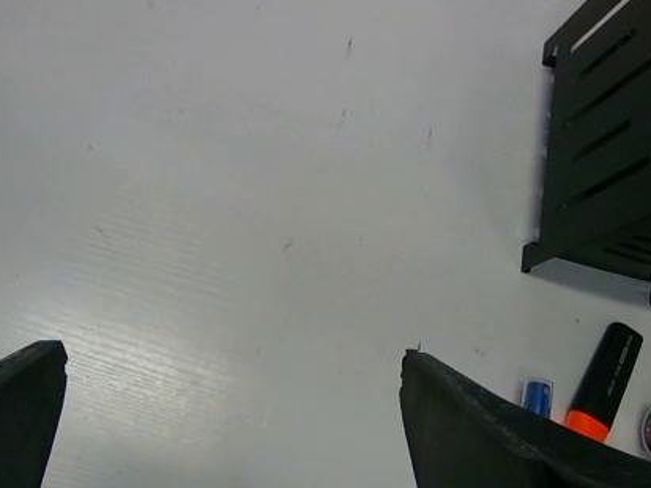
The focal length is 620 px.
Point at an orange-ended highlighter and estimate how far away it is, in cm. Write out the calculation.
Position in the image: (606, 380)
Edge pixels: (587, 373), (625, 388)
Size in the image = √((625 - 587)² + (388 - 373)²) = 41 px
Actual size ≈ 2.5 cm
Distance = focal length × actual size / size in the image = 620 × 2.5 / 41 = 37.8 cm
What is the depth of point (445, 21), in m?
0.458
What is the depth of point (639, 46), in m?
0.349
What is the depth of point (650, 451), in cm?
39.4
